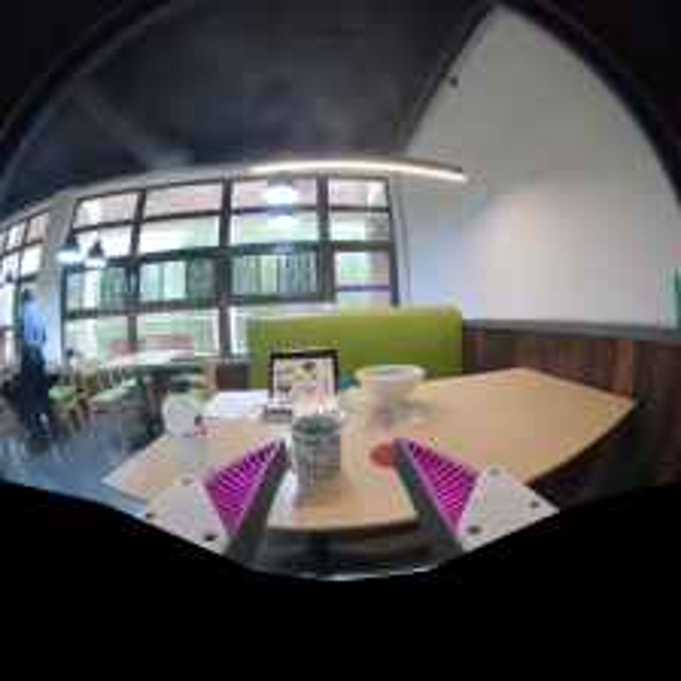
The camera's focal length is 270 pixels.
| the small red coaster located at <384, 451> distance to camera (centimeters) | 48.5 |
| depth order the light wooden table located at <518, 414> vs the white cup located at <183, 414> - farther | light wooden table |
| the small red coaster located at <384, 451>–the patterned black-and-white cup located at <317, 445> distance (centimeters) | 16.1 |
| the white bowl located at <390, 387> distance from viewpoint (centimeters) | 70.0 |
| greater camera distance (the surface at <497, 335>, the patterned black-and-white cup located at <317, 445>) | surface at <497, 335> |
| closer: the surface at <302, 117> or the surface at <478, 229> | surface at <478, 229> |
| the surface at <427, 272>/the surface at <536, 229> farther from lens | surface at <427, 272> |
